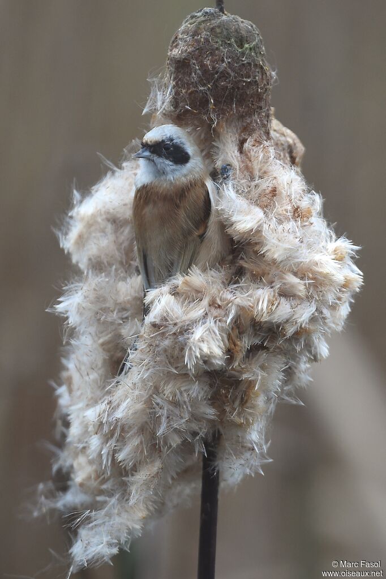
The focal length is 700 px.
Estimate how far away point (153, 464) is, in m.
0.250
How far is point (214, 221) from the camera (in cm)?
24.9
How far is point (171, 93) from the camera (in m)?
0.257
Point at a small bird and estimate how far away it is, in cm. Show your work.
Pixel: (174, 209)
Edge pixels: (128, 369), (175, 126)
Size in the image = √((175 - 128)² + (369 - 126)²) = 248 px
Real size ≈ 8.9 cm
Distance from the camera = focal length × real size / size in the image = 700 × 8.9 / 248 = 25.1 cm
